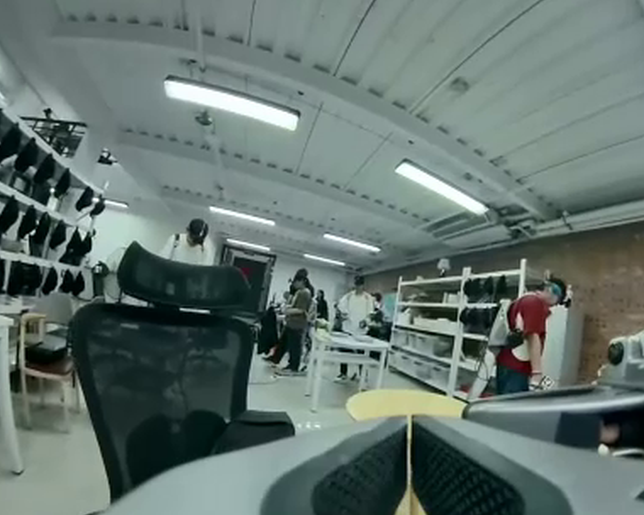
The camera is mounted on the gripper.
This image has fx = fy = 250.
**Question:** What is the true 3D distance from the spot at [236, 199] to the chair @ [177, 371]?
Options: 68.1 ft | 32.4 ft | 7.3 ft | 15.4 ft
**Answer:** 15.4 ft

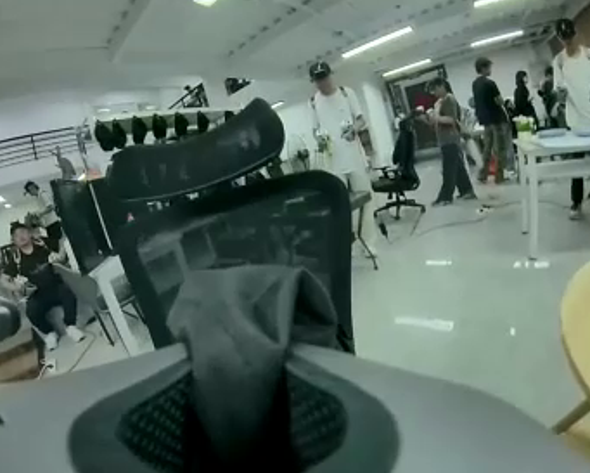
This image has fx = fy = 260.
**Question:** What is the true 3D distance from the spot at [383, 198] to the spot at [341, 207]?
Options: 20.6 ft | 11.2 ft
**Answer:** 11.2 ft

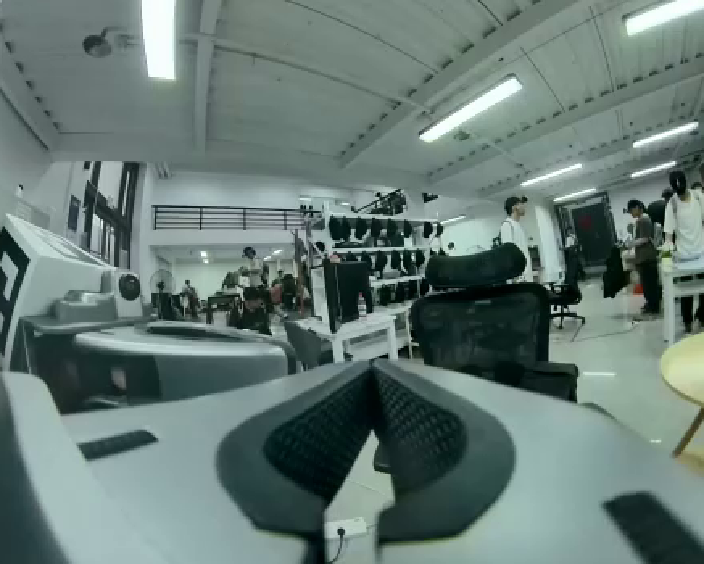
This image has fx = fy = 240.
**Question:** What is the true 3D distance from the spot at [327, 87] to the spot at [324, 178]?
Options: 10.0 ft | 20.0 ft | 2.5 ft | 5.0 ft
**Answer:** 5.0 ft

